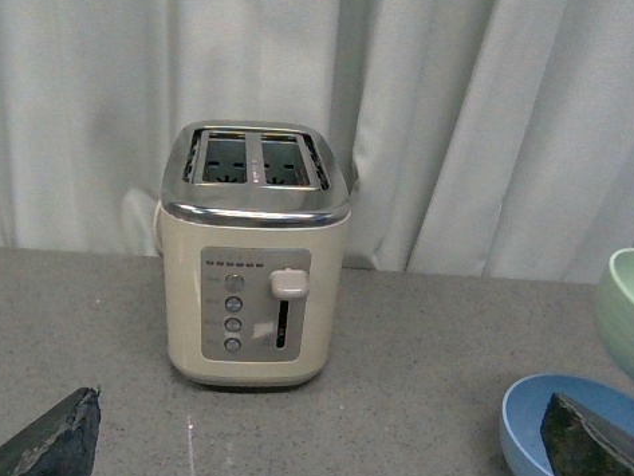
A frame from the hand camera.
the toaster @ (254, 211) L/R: Left.
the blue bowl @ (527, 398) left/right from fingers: Right: 210 millimetres.
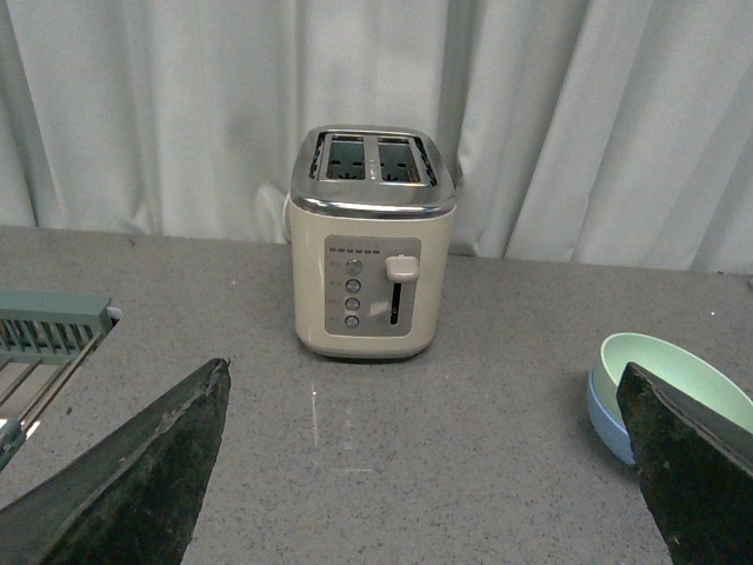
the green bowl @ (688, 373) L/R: Right.
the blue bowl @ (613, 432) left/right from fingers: Right: 183 millimetres.
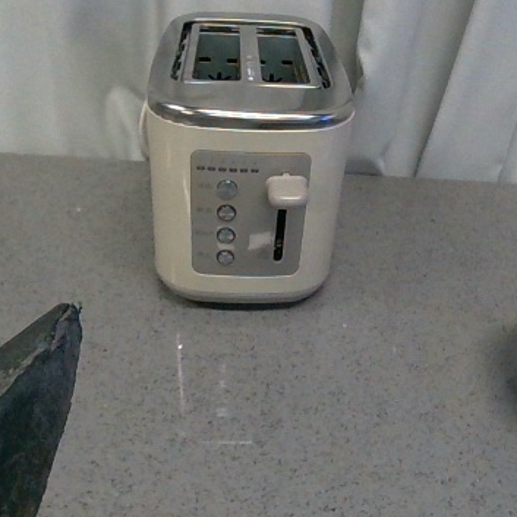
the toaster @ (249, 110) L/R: Left.
